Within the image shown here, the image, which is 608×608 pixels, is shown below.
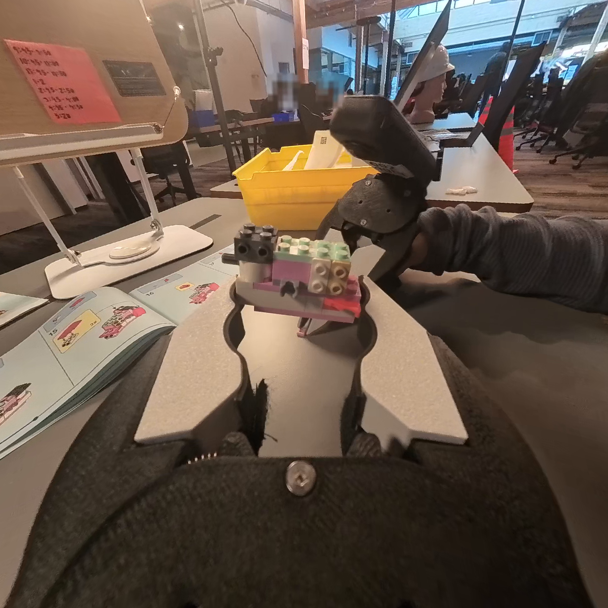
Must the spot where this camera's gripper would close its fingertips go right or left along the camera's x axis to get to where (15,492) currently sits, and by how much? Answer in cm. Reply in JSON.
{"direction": "left", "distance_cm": 17.4}

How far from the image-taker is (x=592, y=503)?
13.2cm

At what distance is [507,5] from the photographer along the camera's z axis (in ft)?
14.712

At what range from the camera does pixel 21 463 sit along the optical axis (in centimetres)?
16.7

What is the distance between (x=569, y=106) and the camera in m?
3.329

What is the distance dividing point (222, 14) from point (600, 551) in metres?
7.537

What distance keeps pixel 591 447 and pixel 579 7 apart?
7.832 m

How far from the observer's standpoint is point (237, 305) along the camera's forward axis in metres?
0.107

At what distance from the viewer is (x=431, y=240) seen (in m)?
0.257

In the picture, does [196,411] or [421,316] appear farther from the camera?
[421,316]

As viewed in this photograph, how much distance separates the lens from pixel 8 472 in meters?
0.163

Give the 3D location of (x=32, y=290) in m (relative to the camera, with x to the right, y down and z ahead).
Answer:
(-0.374, -0.018, 0.351)

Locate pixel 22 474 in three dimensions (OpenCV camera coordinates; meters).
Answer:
(-0.178, 0.108, 0.161)

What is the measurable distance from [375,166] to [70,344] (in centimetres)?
31.7

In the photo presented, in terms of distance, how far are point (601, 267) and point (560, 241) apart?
1.50 inches

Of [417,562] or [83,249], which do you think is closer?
[417,562]

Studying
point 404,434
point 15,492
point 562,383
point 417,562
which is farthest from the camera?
point 562,383

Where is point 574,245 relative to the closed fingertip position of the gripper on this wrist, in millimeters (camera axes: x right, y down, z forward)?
(250, -39, 84)

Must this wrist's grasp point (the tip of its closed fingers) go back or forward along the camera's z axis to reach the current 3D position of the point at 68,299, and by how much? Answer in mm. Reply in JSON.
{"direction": "forward", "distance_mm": 174}

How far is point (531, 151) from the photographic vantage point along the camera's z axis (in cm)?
396.6

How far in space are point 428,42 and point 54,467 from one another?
1.101 m

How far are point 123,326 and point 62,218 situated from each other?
4.170 meters

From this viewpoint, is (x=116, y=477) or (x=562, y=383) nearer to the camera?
(x=116, y=477)

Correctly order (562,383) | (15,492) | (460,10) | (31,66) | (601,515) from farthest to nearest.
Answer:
(460,10) > (31,66) > (562,383) > (15,492) > (601,515)

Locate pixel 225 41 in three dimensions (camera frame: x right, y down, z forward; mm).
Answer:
(-1505, -5045, 4899)

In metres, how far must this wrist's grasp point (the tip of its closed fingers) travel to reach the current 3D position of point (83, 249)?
0.515

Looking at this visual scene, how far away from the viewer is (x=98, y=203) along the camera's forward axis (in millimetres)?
3537
